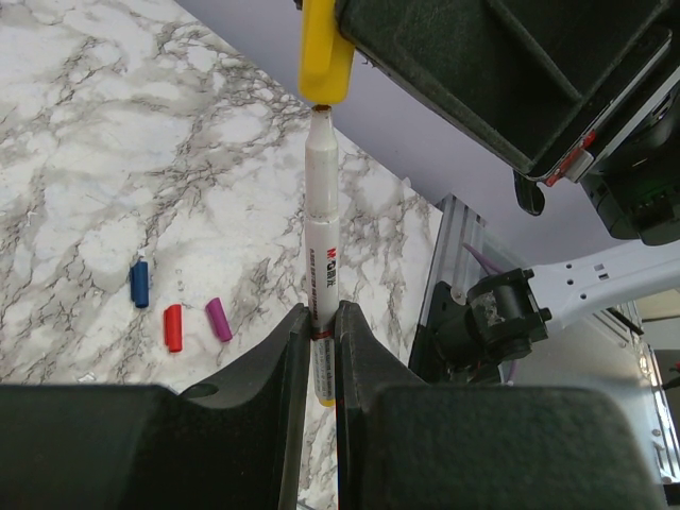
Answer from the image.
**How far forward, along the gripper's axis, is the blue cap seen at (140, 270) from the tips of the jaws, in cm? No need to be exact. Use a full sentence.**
The gripper's remaining advance to be level with the blue cap seen at (140, 270) is 15cm.

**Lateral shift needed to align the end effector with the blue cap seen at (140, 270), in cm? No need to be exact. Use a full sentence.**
The left-right offset of the blue cap seen at (140, 270) with respect to the end effector is 17cm left.

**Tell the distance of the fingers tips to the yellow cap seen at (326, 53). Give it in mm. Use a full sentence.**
The yellow cap seen at (326, 53) lies roughly 91mm from the fingertips.

